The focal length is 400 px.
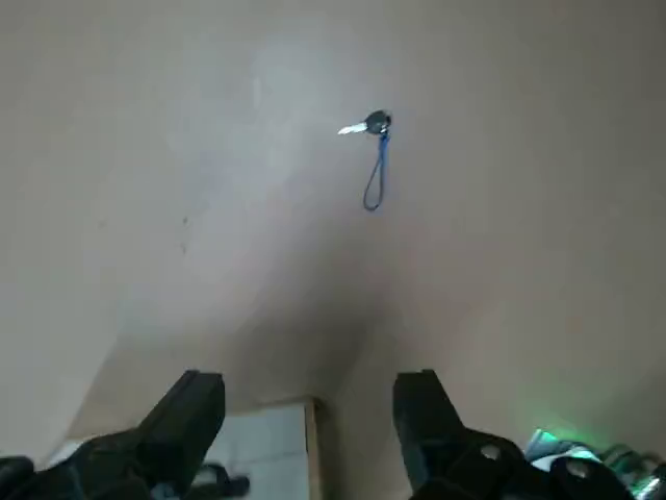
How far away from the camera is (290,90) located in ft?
1.611

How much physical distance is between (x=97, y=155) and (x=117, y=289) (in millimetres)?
169

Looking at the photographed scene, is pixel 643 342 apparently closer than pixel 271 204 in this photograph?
No

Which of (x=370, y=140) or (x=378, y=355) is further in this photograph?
(x=378, y=355)

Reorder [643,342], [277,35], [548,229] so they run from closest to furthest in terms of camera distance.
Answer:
[277,35]
[548,229]
[643,342]

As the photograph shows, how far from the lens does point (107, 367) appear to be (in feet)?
1.769

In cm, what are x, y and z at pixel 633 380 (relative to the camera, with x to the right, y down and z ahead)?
(46.1, 19.6, 61.9)

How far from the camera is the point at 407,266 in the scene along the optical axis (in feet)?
1.799

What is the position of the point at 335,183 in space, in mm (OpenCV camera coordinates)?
(-1, -91, 518)

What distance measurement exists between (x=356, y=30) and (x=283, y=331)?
394 millimetres

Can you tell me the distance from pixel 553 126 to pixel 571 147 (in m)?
0.040

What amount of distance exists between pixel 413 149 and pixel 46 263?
1.607ft

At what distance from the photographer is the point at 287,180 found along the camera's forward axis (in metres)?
0.512

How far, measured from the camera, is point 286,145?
50.4cm

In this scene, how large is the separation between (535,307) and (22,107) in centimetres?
71.0

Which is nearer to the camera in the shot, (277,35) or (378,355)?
(277,35)

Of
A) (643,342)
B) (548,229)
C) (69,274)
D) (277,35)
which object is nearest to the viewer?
(277,35)

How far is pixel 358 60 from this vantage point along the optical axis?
0.491 meters

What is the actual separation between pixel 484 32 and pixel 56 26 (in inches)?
19.89

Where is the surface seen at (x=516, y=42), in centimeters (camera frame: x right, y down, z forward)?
(22.8, -26.8, 50.4)

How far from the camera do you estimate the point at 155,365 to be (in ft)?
1.787

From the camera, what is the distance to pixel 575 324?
0.590 meters

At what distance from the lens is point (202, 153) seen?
1.630 feet
